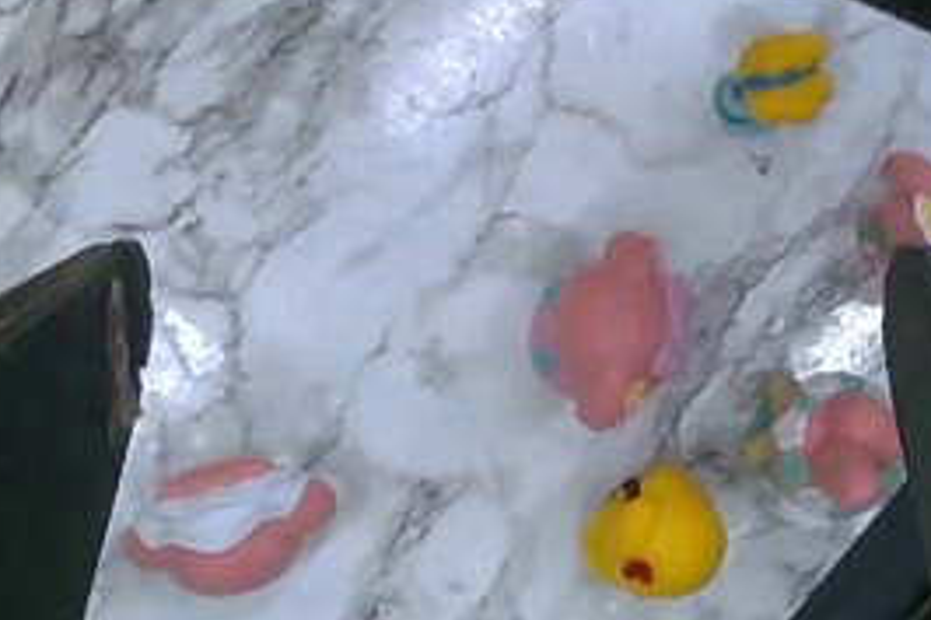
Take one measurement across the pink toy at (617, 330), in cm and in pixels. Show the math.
Actual span ≈ 3.9 cm
Edge pixels: (573, 278), (659, 379)
Apparent span = sqrt((659 - 573)^2 + (379 - 278)^2) = 133 px
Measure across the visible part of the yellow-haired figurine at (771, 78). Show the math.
Actual span ≈ 2.9 cm
Edge pixels: (767, 38), (777, 128)
Apparent span = sqrt((777 - 767)^2 + (128 - 38)^2) = 91 px
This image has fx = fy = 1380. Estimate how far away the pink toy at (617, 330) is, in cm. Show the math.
Distance from the camera = focal length * actual span / apparent span = 1380 * 3.9 / 133 = 40.5 cm
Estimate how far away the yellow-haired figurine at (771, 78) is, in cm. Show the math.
Distance from the camera = focal length * actual span / apparent span = 1380 * 2.9 / 91 = 44.0 cm
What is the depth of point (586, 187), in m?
0.465
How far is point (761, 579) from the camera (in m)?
0.449
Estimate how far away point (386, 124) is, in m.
0.459
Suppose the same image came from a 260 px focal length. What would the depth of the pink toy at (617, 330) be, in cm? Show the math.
Distance from the camera = focal length * actual span / apparent span = 260 * 3.9 / 133 = 7.6 cm
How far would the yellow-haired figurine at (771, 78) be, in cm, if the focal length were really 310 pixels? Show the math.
Distance from the camera = focal length * actual span / apparent span = 310 * 2.9 / 91 = 9.9 cm
